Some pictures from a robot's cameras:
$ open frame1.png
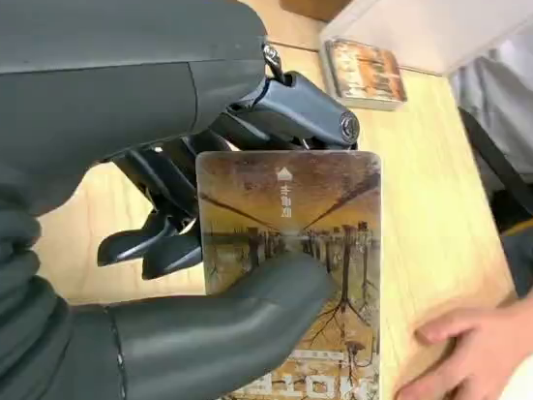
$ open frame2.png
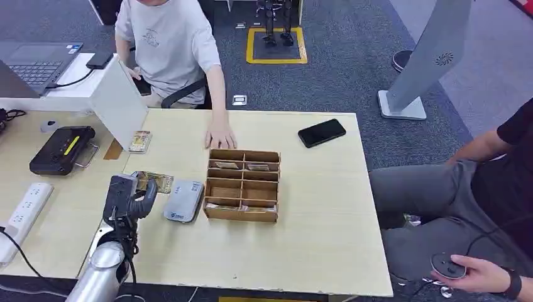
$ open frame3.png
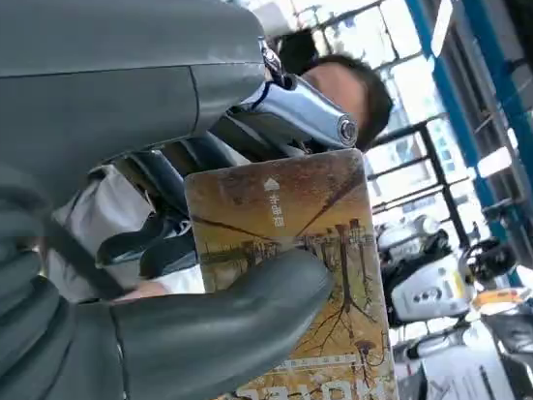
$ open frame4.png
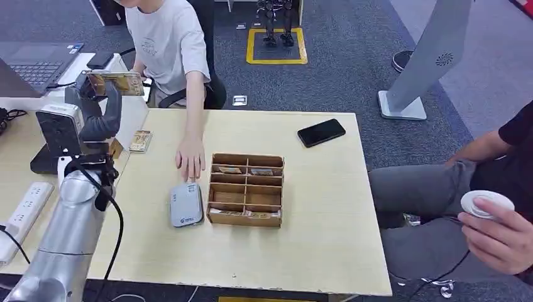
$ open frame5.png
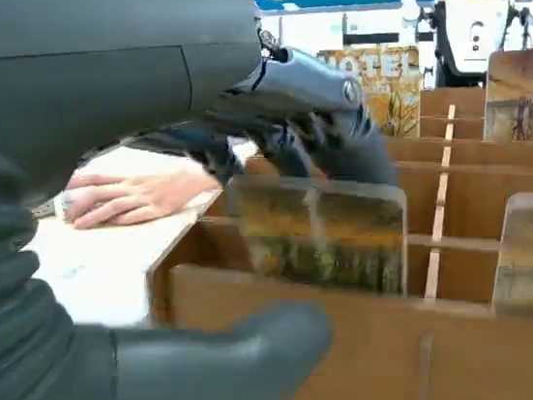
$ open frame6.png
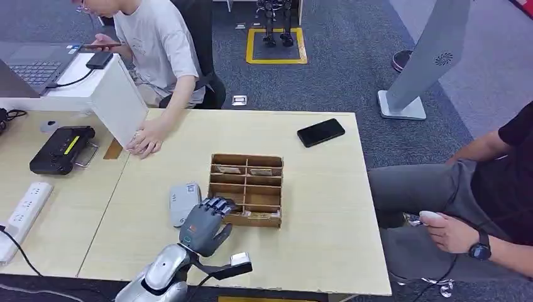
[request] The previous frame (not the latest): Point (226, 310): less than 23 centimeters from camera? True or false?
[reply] true
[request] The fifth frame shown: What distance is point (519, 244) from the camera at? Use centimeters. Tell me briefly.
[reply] Close to 9.0 centimeters.
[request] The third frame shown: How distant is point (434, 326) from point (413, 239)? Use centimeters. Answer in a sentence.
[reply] I'd say 39.3 centimeters.
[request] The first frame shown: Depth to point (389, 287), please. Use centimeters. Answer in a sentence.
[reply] Point (389, 287) sits about 33.4 centimeters away.
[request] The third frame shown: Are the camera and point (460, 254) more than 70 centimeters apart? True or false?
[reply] true
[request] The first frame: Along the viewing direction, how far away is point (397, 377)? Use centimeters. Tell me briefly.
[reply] About 31.0 centimeters.
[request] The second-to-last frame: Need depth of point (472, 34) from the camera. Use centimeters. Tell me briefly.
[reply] 157.3 centimeters, roughly.
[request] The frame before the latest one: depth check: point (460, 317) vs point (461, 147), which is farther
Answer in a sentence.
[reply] The more distant is point (461, 147).
